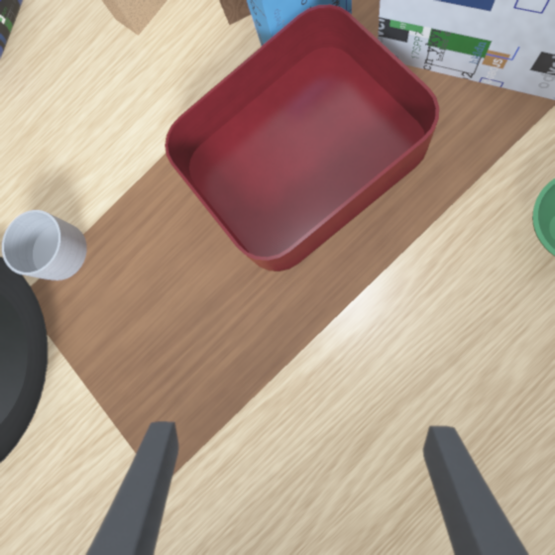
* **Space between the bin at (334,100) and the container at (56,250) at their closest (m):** 0.132
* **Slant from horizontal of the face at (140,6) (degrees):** 90
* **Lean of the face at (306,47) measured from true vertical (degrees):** 0
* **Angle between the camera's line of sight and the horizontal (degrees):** 76
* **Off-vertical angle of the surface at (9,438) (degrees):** 65
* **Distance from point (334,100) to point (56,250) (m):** 0.317
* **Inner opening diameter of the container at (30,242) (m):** 0.062
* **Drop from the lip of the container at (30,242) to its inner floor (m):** 0.038
